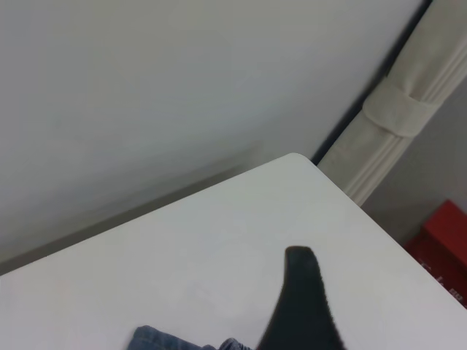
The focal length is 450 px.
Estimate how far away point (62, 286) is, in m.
0.503
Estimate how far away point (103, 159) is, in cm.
59.4
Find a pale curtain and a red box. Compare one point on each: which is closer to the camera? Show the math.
Pale curtain: pixel (408, 109), depth ~ 119.4 cm
Red box: pixel (446, 241), depth ~ 140.9 cm
Compare the depths: 119.4 < 140.9
Closer: pale curtain
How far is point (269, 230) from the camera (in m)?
0.687
